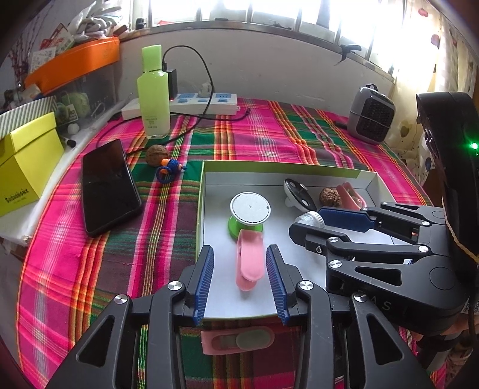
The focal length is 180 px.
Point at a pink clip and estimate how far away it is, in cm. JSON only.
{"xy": [250, 254], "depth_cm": 13.6}
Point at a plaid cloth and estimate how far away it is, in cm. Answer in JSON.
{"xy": [152, 247], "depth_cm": 15.2}
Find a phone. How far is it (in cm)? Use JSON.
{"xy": [110, 196], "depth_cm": 17.3}
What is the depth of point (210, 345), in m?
0.095
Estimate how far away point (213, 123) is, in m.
0.311
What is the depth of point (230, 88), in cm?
46.1
